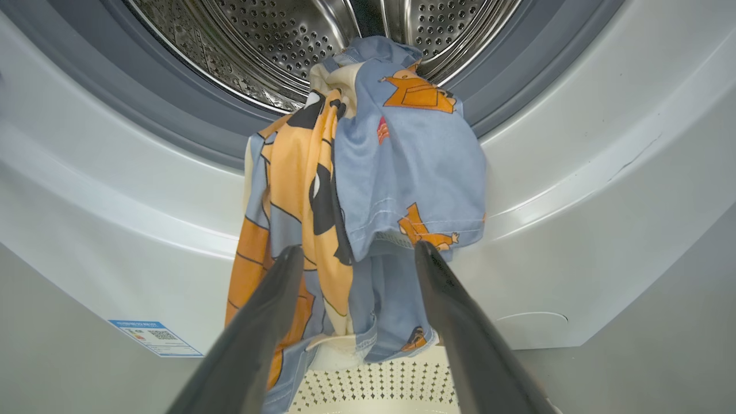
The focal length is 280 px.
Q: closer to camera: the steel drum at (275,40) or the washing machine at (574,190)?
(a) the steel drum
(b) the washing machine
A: b
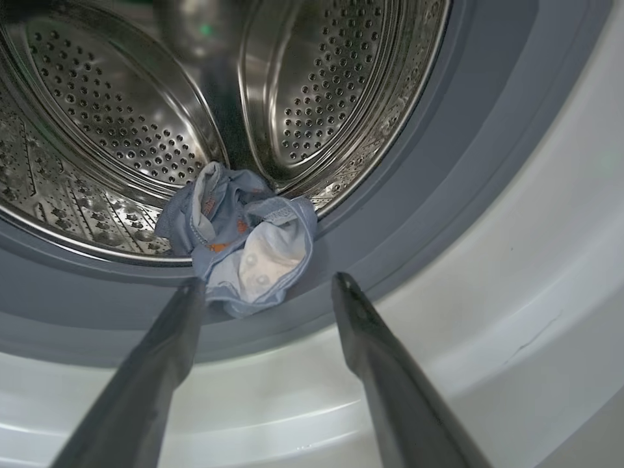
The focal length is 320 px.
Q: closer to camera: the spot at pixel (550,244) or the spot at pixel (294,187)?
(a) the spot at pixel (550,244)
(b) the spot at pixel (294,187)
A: a
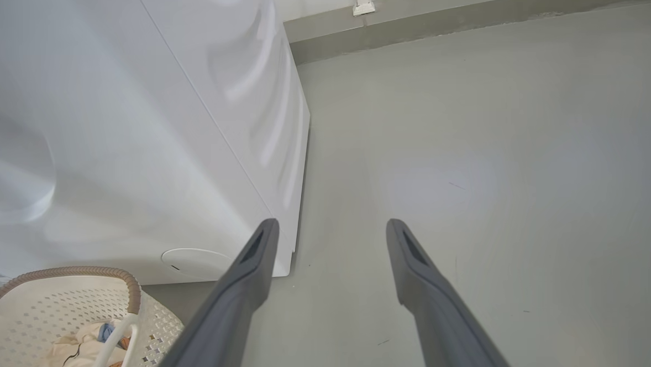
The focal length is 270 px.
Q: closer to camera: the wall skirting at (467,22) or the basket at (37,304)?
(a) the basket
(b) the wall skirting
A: a
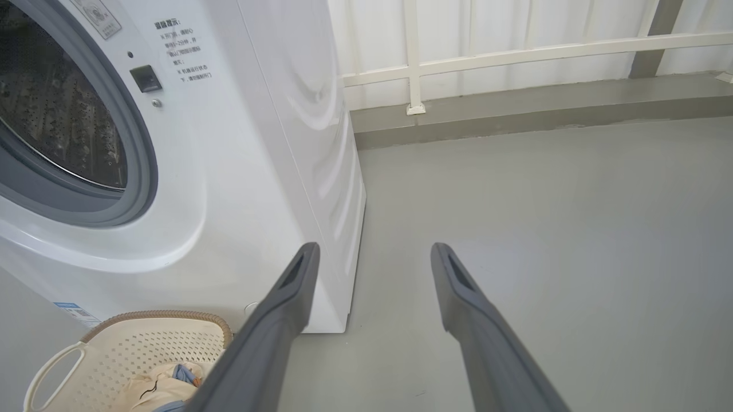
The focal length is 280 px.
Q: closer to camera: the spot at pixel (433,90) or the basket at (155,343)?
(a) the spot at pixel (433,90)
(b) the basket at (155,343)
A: b
